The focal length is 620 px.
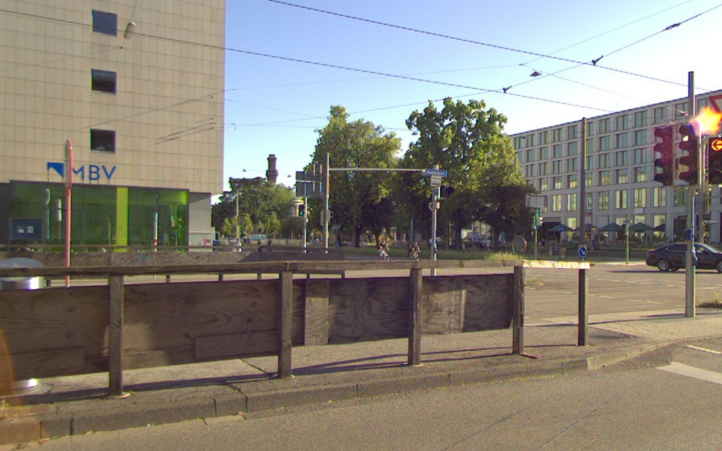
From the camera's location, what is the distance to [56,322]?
5.08m

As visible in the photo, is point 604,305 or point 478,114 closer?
point 604,305

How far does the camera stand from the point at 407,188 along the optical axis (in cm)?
7067

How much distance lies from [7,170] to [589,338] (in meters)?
35.3

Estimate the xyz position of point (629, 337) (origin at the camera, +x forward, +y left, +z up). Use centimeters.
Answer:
(829, -375, -149)

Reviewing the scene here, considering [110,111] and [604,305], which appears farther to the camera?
[110,111]

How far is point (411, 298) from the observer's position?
6449mm

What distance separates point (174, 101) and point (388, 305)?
35457 mm

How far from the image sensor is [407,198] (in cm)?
7185

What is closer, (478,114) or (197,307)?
(197,307)

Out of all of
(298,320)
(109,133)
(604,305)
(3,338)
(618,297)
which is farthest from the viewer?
(109,133)

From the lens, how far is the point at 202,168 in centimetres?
3958

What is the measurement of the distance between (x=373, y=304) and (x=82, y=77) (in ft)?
116

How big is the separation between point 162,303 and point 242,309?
0.70 m

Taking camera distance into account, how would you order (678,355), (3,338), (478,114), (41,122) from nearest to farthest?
(3,338)
(678,355)
(41,122)
(478,114)

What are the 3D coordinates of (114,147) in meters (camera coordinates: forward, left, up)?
(37.43, 14.32, 4.41)

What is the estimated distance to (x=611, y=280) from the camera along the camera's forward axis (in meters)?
20.0

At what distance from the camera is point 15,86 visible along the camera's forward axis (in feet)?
116

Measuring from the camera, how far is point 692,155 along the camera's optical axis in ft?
34.3

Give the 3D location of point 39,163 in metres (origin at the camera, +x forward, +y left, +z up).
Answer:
(35.83, 17.74, 3.31)

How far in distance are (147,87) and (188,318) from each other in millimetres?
35745

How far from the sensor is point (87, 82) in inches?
1454

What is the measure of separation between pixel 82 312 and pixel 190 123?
35.8m
